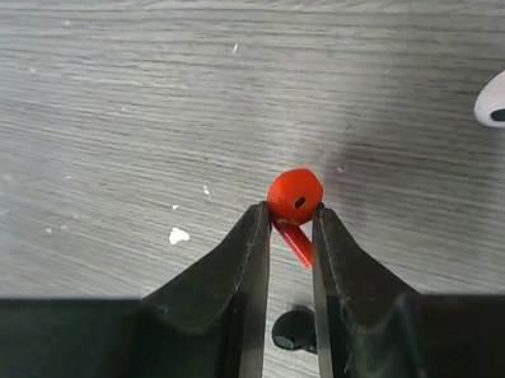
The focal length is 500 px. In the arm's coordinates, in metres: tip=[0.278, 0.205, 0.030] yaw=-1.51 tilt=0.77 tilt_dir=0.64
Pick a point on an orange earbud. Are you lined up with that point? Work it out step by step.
Orange earbud: pixel (295, 192)
Going straight down, the gripper lands at: (291, 217)
Error right in the picture ≈ 0.004 m
Error up in the picture ≈ 0.010 m
Picture right, in the arm's axes = (cos(yaw), sin(yaw)) = (cos(-1.51), sin(-1.51)) = (0.061, -0.998)
Picture up, in the arm's axes = (-sin(yaw), cos(yaw)) = (0.998, 0.061)
Move = error right · picture right + error up · picture up = 0.004 · (0.061, -0.998) + 0.010 · (0.998, 0.061) = (0.010, -0.003) m
New position = tip + move = (0.278, 0.205) + (0.010, -0.003) = (0.288, 0.202) m
Distance to move = √(0.010² + (-0.003)²) = 0.010 m
Lined up (within 0.02 m)? 0.010 < 0.02, so yes
